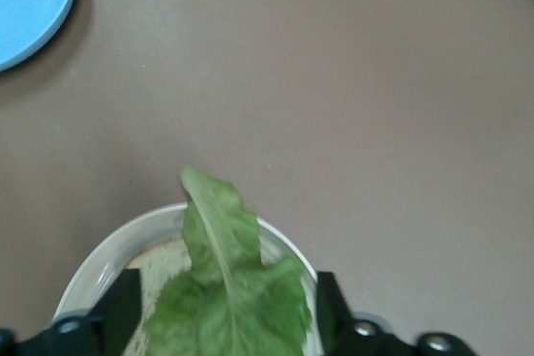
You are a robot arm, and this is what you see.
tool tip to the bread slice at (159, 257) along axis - 11.4 centimetres.
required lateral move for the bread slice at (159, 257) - Left.
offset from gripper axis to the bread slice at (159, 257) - 6.1 centimetres left, 3.4 centimetres down.
